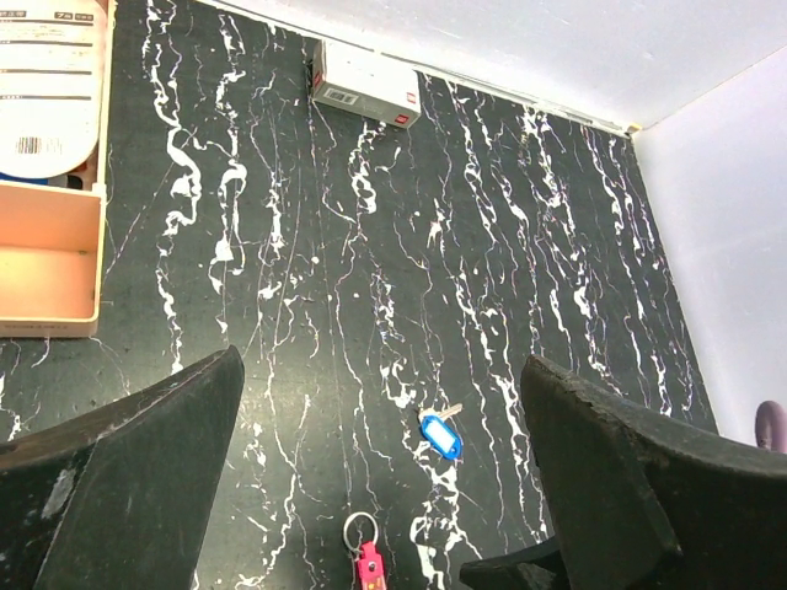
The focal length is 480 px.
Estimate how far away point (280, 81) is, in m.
0.471
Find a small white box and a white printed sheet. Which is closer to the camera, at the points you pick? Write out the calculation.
Small white box: at (365, 86), depth ≈ 48.1 cm
White printed sheet: at (43, 86), depth ≈ 31.7 cm
Comparison: 31.7 < 48.1
Closer: white printed sheet
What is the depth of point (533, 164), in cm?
64.4
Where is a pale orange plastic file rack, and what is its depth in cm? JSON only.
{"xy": [49, 264], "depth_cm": 32.2}
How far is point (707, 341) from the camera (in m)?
0.735
